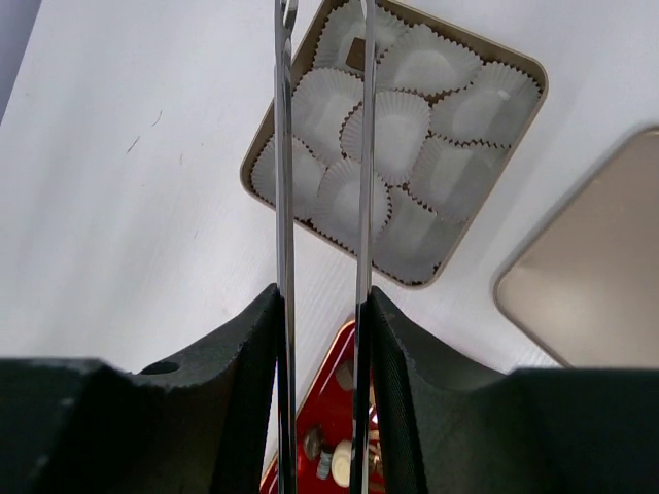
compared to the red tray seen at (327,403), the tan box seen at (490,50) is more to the right in this shot.
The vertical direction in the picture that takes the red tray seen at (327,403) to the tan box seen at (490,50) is up.
